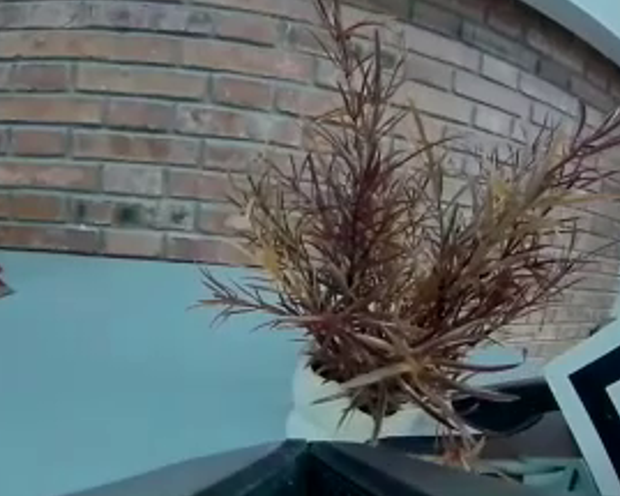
How much is the distance from pixel x=201, y=188 to pixel x=100, y=227? Report lengths in metres. Answer in JSON. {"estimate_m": 0.199}
Which has the larger distance to the camera, pixel x=201, y=188 or pixel x=565, y=125? Answer in JSON. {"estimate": "pixel x=565, y=125"}
How far is pixel x=35, y=169 from where the picture was taken? Report lengths in metres. Answer in JSON. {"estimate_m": 0.517}
Tell me how far into the scene pixel x=160, y=128 sits, measured from the camera. Report lengths in metres. Answer in JSON. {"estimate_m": 0.558}
